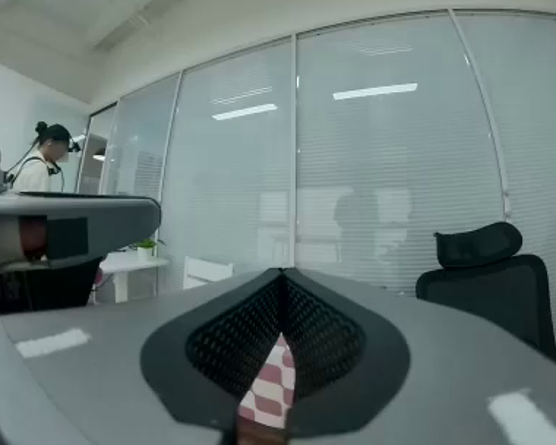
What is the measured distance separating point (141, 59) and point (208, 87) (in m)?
1.335

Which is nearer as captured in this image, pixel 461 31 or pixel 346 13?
pixel 461 31

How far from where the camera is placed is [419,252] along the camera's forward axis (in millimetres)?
935

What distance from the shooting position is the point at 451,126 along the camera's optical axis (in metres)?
0.827

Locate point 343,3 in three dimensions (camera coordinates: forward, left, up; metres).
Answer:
(0.965, -0.436, 1.425)

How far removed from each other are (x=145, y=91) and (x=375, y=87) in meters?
2.046

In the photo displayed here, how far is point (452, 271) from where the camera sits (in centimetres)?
63.6

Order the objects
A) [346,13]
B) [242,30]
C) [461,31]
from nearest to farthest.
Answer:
[461,31]
[346,13]
[242,30]

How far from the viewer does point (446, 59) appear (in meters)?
0.782

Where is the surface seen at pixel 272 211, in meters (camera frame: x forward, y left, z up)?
(1.207, 0.028, 0.058)

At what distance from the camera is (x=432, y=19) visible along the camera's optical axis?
2.520 ft

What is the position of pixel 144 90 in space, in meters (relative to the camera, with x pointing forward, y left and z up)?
(1.713, 1.346, 1.214)

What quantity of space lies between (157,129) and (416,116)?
186.9 centimetres

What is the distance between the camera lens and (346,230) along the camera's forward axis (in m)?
1.065

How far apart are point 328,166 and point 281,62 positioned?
30.38 inches

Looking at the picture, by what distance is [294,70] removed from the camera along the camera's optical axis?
1.119 meters

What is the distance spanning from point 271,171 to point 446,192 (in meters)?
0.905

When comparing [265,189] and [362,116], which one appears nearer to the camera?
[362,116]

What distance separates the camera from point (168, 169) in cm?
152.3

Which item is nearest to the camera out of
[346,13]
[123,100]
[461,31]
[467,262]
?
[467,262]

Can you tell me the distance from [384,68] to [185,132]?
55.35 inches

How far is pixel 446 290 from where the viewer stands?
60.2 cm
